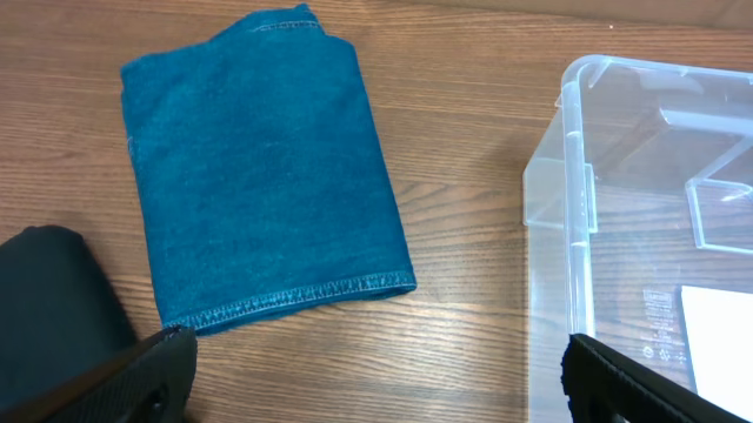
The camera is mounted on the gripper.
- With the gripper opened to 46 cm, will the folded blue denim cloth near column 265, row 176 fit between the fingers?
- yes
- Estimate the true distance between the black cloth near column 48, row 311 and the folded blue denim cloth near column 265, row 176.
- 20.5 cm
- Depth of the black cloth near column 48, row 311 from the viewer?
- 30.7 cm
